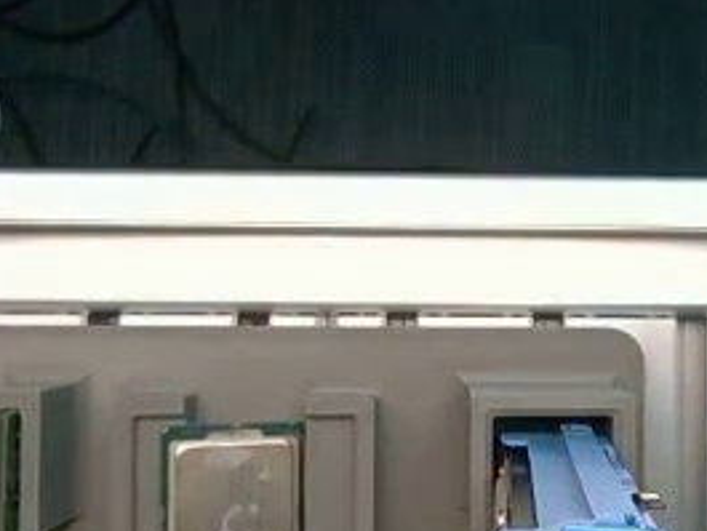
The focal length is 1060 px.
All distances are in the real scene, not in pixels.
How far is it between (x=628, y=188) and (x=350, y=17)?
2.915ft

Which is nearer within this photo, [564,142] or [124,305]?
[124,305]

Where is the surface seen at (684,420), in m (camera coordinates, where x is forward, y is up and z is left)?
(0.281, -0.043, -0.091)

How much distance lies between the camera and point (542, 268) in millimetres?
287

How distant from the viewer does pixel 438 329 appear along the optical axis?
0.281 m

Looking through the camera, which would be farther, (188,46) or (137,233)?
(188,46)

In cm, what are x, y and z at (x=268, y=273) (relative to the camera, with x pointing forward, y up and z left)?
(29.4, -0.2, 2.2)

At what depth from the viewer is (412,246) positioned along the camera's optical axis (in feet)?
0.954

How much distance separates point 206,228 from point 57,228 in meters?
0.040

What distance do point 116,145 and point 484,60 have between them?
0.397 m

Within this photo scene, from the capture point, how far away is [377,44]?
1132 millimetres

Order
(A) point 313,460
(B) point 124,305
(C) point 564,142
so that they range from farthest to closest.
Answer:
(C) point 564,142
(B) point 124,305
(A) point 313,460

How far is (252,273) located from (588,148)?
0.865m

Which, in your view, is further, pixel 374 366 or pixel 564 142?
pixel 564 142

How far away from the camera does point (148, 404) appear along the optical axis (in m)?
0.279

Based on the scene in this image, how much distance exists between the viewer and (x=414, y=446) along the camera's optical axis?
27.8 cm

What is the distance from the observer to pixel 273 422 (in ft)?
0.914

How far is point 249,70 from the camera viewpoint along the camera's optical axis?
1.147 meters

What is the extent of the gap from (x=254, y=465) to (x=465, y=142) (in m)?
0.874

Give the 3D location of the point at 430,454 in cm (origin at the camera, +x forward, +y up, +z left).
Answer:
(27.8, -5.0, -2.1)

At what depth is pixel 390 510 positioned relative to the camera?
0.913 feet

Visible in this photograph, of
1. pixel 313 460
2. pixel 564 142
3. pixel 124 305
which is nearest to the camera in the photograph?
pixel 313 460

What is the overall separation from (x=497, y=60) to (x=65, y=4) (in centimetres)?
46.0
